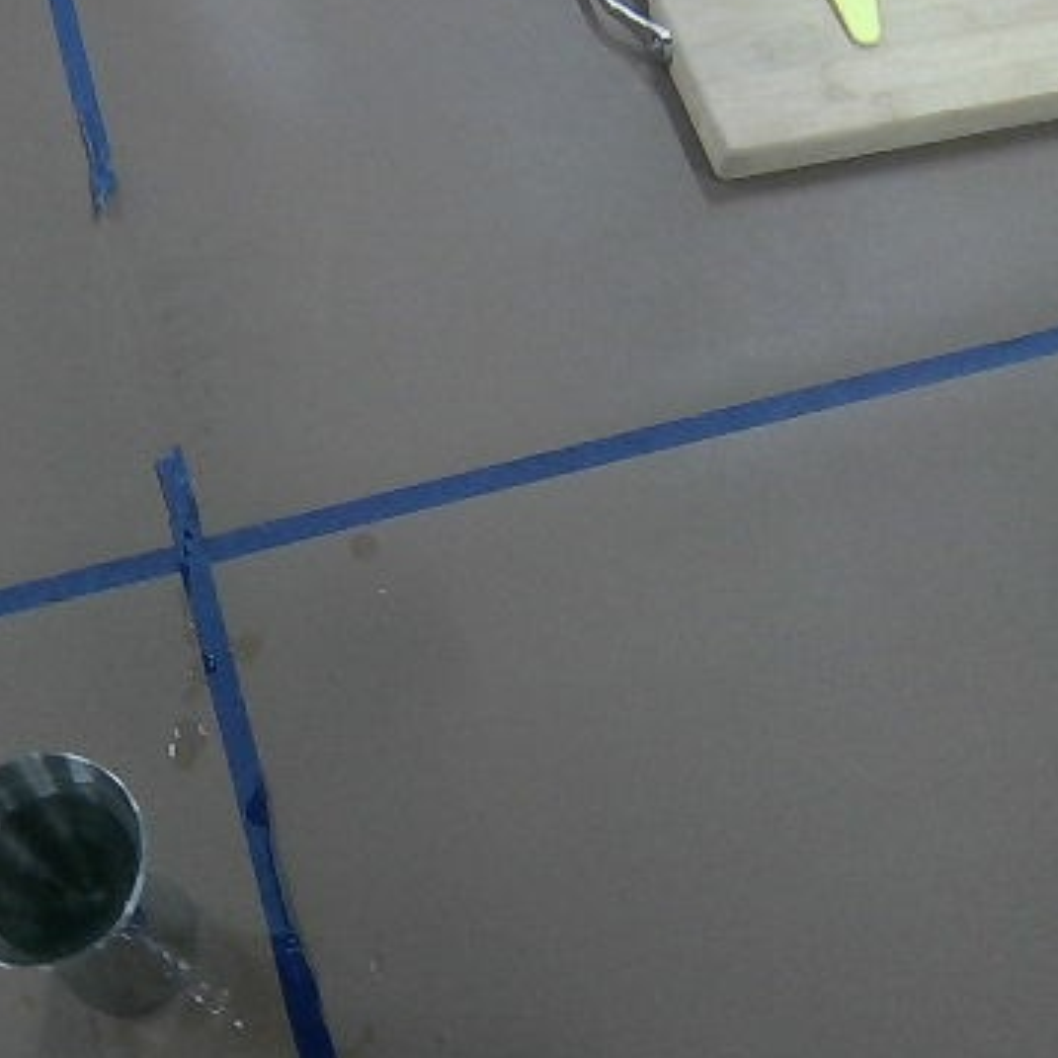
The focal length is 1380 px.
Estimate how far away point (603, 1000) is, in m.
0.402
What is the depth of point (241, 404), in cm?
49.1
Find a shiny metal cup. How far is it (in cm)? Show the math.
Pixel: (45, 884)
Endpoints: (32, 963), (116, 777)
Size in pixels = √((116 - 32)² + (963 - 777)²) = 204 px
Real size ≈ 4.6 cm
Depth = focal length · real size / size in pixels = 1380 · 4.6 / 204 = 31.1 cm
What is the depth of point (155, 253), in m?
0.520
